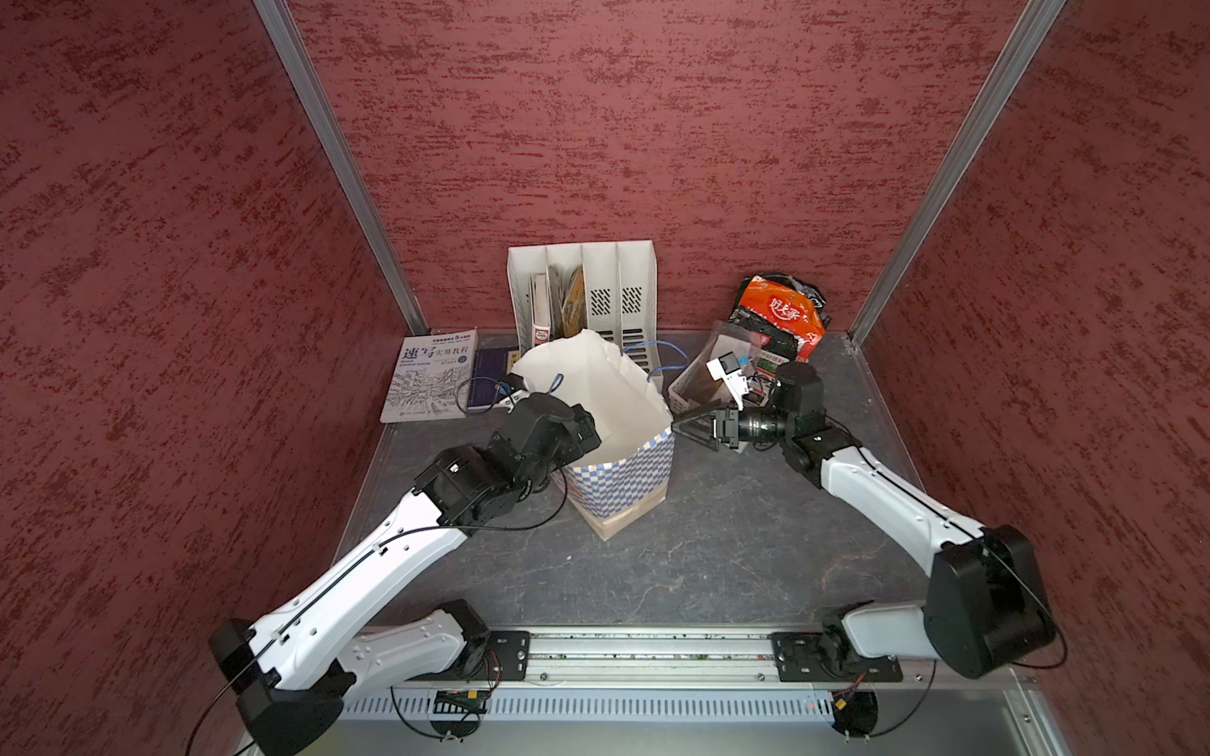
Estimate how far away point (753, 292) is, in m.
1.028
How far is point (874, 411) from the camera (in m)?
1.112
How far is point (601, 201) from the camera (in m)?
0.973
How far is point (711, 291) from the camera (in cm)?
117.1
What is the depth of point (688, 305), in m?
1.200
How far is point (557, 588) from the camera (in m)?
0.823
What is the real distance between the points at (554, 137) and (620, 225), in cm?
22.7
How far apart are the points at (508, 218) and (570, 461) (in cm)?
62.5
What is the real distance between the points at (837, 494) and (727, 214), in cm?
65.0
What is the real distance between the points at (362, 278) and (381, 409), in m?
0.298
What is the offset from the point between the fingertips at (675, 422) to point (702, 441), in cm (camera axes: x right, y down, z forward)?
3.1, 2.1, -6.8
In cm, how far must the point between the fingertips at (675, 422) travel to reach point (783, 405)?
17.2
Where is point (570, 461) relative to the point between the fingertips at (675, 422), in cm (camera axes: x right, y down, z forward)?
-16.0, 4.0, -13.0
